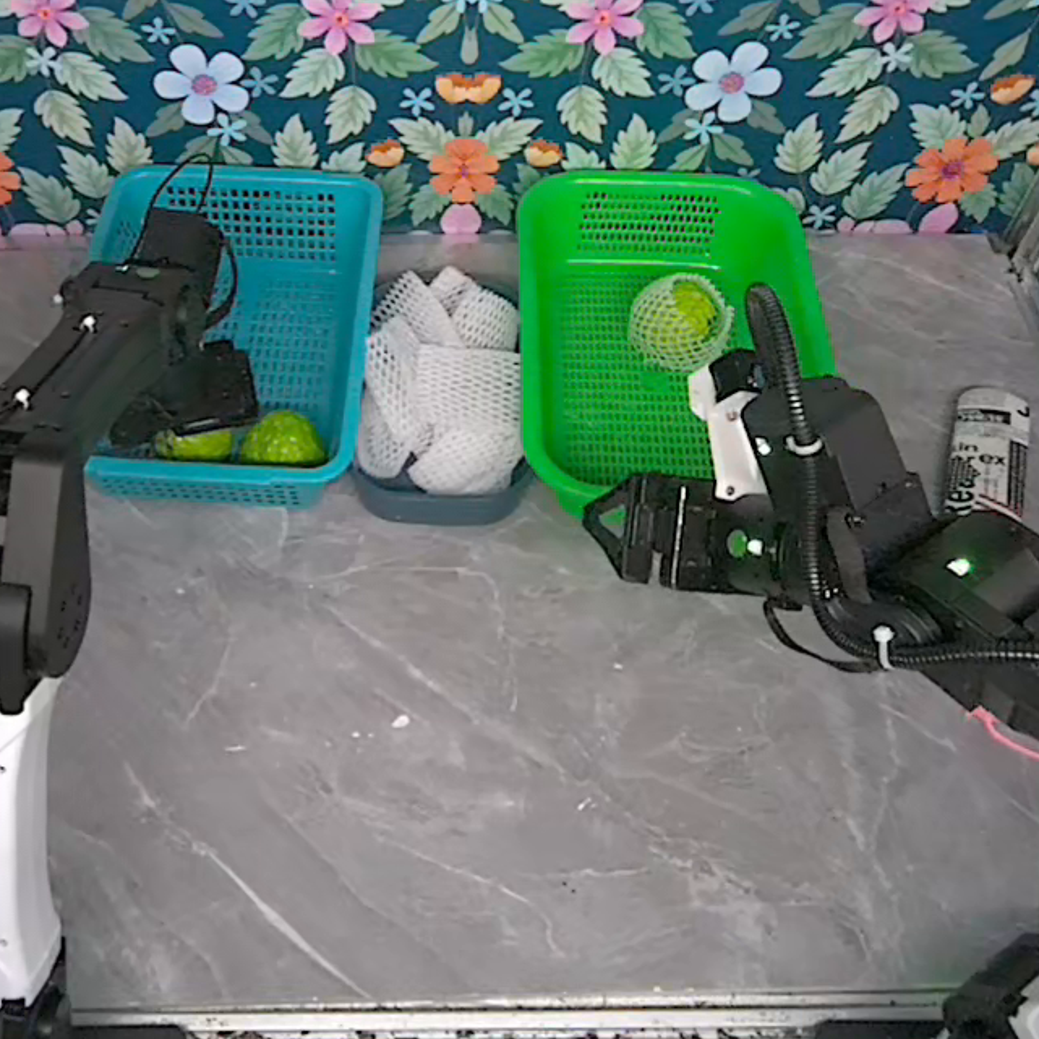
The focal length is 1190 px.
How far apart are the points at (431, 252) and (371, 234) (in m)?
0.138
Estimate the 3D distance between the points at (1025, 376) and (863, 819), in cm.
48.5
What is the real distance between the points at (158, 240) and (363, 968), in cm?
52.4
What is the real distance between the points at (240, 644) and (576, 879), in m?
0.310
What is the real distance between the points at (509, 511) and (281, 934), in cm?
38.0
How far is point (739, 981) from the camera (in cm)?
79.7
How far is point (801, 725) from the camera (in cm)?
90.9
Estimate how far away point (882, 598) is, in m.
0.562
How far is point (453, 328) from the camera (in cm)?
106.4
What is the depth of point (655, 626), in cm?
96.2
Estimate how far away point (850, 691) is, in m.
0.930
